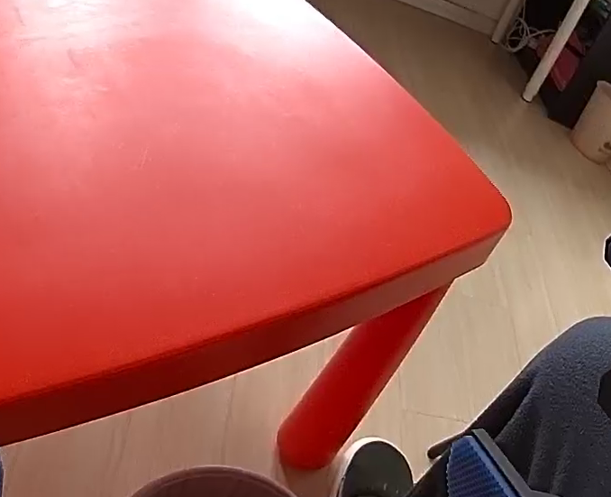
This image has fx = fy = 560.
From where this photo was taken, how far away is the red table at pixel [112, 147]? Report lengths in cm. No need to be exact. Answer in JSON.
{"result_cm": 33}

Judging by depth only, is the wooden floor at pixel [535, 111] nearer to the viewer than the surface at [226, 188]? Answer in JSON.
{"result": false}

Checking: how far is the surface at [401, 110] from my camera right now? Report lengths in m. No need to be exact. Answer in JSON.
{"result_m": 0.46}

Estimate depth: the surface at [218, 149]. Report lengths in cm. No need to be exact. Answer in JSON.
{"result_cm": 36}

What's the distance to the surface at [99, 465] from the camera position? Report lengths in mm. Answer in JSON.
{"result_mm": 628}

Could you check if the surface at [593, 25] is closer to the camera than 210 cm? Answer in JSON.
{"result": true}

